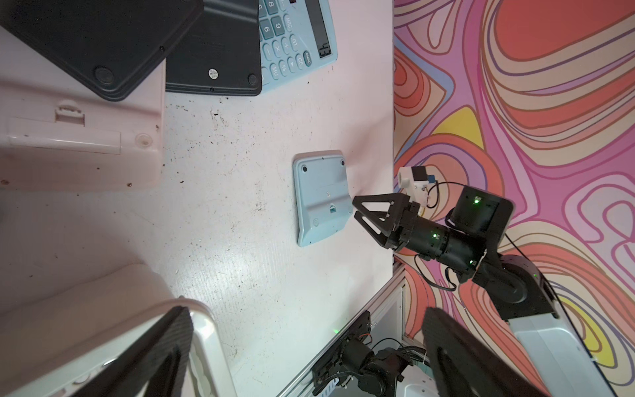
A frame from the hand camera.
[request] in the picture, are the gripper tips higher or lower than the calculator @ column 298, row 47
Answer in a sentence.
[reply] The gripper tips are lower in the picture.
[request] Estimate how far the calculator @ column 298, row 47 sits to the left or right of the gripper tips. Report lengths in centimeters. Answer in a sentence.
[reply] To be in line with the calculator @ column 298, row 47, the fingertips should slide 2.8 cm left.
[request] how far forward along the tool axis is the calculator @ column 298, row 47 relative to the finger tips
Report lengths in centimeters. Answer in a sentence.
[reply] Along where the gripper points, the separation between its tips and the calculator @ column 298, row 47 is 29.8 cm.
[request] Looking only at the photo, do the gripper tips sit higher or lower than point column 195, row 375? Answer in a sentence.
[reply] The gripper tips are higher in the photo.
